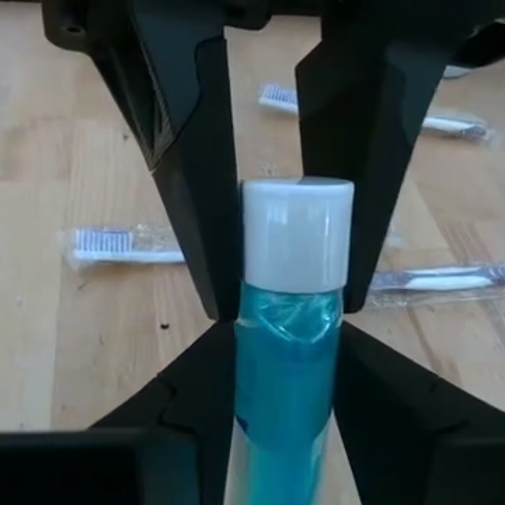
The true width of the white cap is 19 millimetres.
